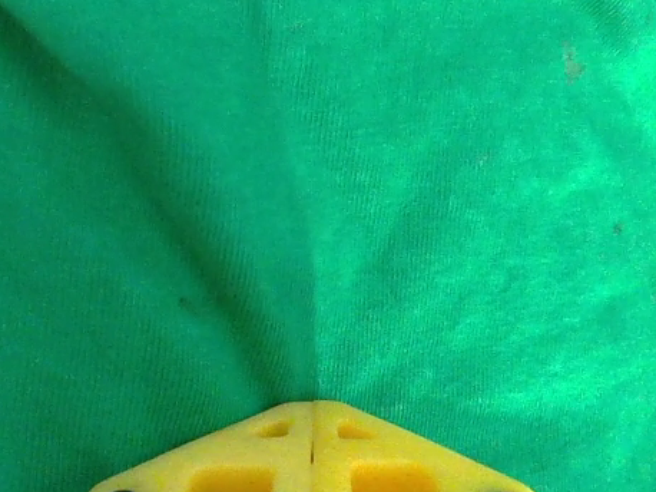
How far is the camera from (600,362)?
0.421 ft

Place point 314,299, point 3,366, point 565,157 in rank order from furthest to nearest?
1. point 565,157
2. point 314,299
3. point 3,366

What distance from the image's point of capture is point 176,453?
7.3 cm

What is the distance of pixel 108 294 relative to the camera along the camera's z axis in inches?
3.11

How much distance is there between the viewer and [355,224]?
98 millimetres

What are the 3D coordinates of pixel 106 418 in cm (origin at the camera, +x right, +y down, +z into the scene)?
(-3.2, 2.4, 7.9)

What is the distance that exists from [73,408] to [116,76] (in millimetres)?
47

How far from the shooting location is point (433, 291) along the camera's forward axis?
104mm

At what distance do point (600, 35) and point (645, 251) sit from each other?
5.2cm

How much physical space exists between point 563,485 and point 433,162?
0.076 metres

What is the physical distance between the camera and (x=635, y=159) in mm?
134

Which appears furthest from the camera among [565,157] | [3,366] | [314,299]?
[565,157]

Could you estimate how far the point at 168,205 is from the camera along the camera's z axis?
8.2 centimetres

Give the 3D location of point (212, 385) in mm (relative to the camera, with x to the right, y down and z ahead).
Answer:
(-18, 21, 86)

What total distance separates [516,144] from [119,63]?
78mm

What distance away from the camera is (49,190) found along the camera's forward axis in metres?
0.075

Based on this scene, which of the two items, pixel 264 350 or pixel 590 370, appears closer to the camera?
pixel 264 350

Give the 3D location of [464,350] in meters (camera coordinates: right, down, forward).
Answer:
(0.026, 0.020, 0.108)

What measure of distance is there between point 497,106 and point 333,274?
0.049 meters

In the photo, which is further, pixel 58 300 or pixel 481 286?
pixel 481 286

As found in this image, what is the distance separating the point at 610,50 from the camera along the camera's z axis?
0.418 ft

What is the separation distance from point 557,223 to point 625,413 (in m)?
0.050

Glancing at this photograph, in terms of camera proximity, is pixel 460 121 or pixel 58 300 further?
pixel 460 121
